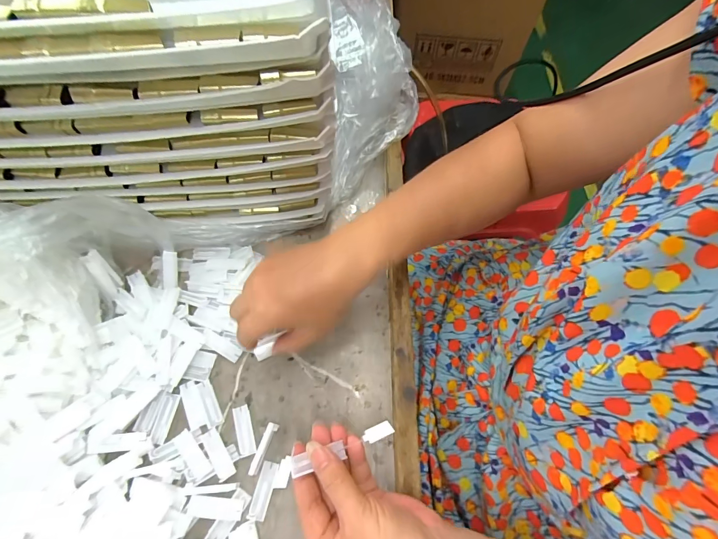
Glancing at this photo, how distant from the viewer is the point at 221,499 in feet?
0.961

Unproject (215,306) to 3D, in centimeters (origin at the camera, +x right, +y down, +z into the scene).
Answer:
(-14.4, 3.7, 35.9)

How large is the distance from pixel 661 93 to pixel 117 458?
0.479 meters

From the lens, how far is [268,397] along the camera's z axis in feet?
1.100

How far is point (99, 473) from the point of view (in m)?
0.291

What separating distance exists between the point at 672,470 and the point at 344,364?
0.796 feet

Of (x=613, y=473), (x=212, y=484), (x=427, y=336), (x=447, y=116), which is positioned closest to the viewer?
(x=613, y=473)

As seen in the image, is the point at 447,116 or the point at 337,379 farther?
the point at 447,116

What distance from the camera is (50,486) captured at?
0.271 m

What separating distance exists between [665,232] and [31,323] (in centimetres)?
44.6

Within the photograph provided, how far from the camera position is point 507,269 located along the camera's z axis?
0.419m

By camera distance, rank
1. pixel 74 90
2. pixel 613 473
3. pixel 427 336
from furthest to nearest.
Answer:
pixel 427 336 → pixel 74 90 → pixel 613 473

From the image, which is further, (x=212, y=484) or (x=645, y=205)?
(x=212, y=484)

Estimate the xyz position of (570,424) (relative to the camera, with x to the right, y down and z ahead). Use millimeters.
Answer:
(129, 95, 218)

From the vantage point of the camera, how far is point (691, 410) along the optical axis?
0.532 ft

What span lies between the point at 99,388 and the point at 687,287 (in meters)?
0.419

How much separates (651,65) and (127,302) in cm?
44.6

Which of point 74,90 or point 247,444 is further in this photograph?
point 247,444

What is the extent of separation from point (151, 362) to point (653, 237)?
38.2cm

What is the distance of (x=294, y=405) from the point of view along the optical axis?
1.095 feet

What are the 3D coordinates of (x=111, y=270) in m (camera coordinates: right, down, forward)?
(-0.239, 0.001, 0.346)

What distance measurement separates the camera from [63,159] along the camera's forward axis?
27.6cm

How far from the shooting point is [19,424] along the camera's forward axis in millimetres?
284
